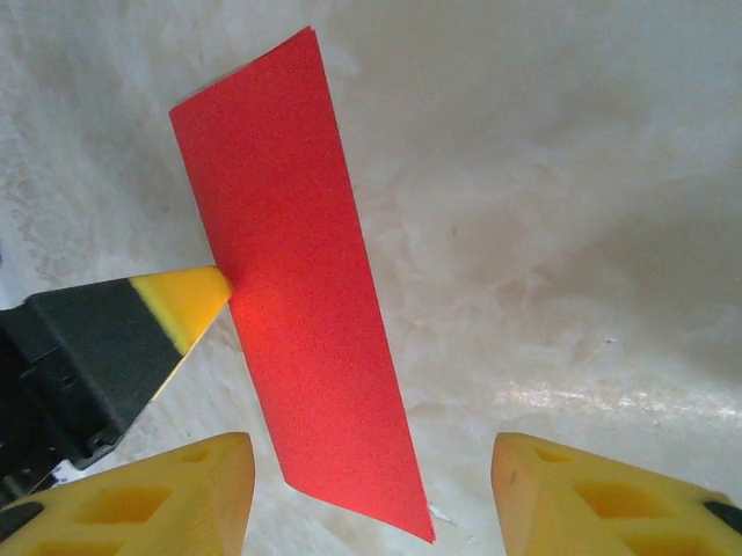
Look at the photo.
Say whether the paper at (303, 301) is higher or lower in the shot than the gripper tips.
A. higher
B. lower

A.

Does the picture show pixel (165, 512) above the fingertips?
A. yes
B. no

B.

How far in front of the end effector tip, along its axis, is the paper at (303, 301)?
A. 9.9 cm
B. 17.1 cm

A.

